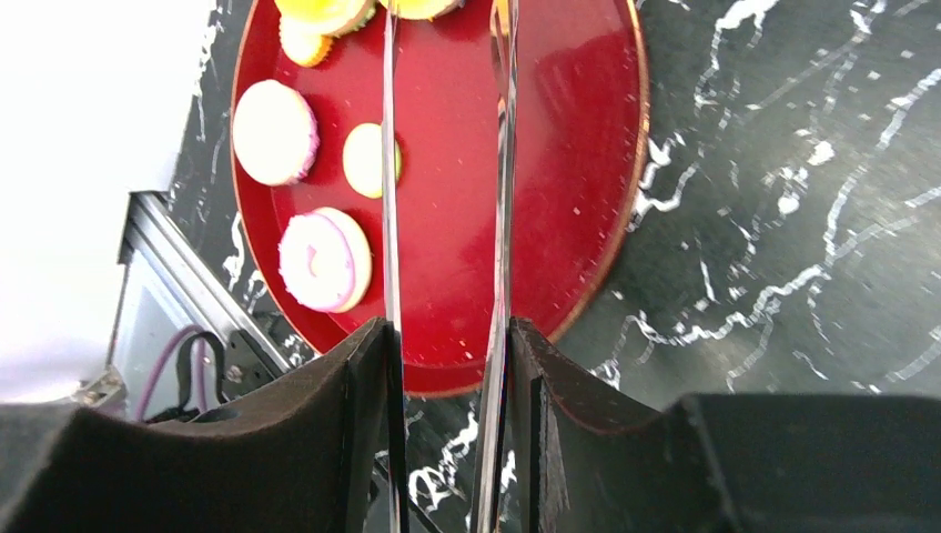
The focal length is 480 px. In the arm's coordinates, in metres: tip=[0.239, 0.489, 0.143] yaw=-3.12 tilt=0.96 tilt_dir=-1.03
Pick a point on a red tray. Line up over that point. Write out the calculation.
Red tray: pixel (583, 58)
Going straight down, the gripper lands at: (578, 291)
Error right in the picture ≈ -0.001 m
Error up in the picture ≈ 0.113 m
Picture right, in the arm's axes = (cos(yaw), sin(yaw)) = (cos(-3.12), sin(-3.12)) = (-1.000, -0.022)
Picture up, in the arm's axes = (-sin(yaw), cos(yaw)) = (0.022, -1.000)
Move = error right * picture right + error up * picture up = -0.001 * (-1.000, -0.022) + 0.113 * (0.022, -1.000) = (0.003, -0.113) m
Target = tip + move = (0.239, 0.489) + (0.003, -0.113) = (0.242, 0.376) m
Distance to move = sqrt(0.003^2 + (-0.113)^2) = 0.113 m
Lined up to begin with (within 0.02 m)? 0.113 >= 0.02, so no
